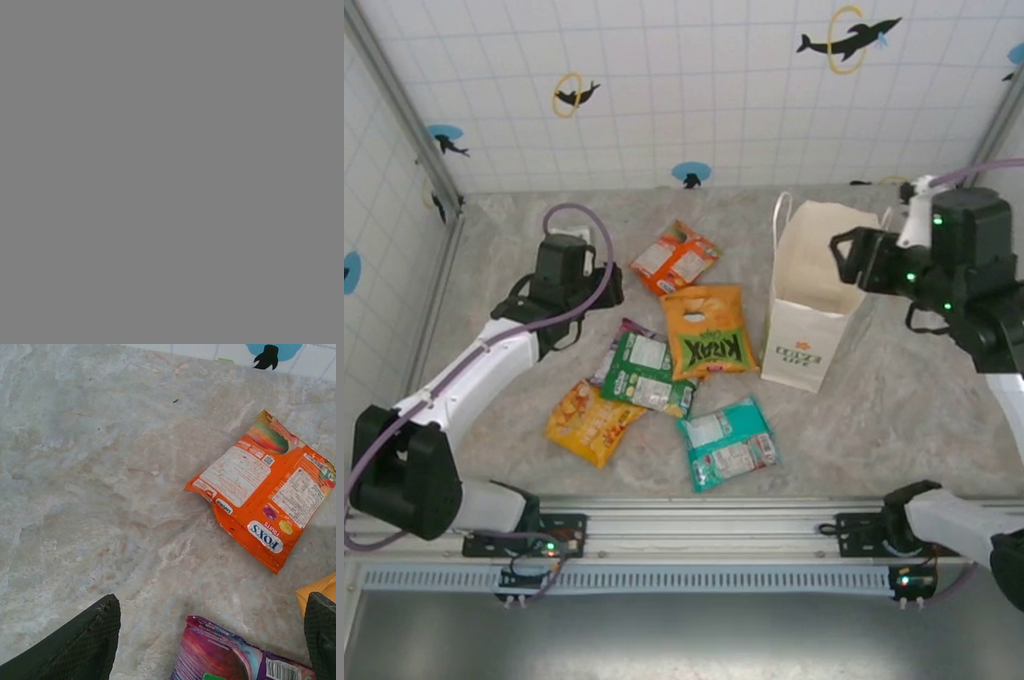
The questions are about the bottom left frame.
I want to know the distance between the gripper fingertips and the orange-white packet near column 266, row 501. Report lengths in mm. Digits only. 222
